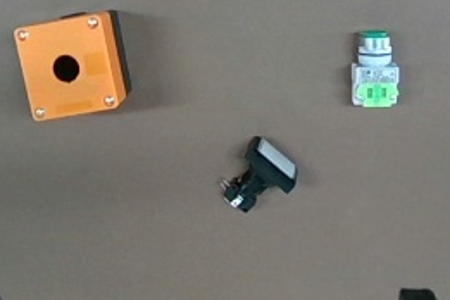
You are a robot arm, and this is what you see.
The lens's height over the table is 0.585 m.
